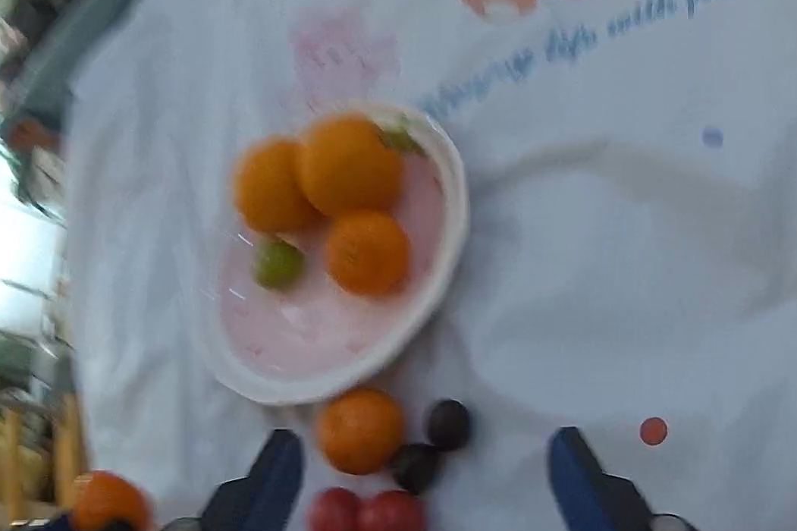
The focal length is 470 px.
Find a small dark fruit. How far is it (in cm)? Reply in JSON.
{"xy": [446, 430], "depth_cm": 20.0}
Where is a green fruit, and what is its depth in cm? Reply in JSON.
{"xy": [277, 262], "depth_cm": 27.6}
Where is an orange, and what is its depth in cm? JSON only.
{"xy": [362, 427], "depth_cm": 21.0}
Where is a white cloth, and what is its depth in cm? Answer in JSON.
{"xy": [729, 208], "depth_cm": 16.5}
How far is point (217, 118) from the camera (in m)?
0.382
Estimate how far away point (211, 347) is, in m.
0.274
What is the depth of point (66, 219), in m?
0.417
